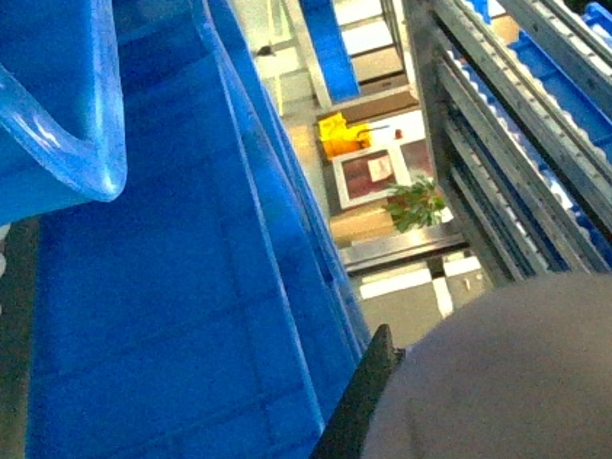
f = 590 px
greater camera distance (the spot at (x=499, y=350), the spot at (x=41, y=55)): The spot at (x=41, y=55).
the spot at (x=586, y=421) depth value: 6.4 centimetres.
estimated depth of the spot at (x=551, y=130): 65.9 centimetres.
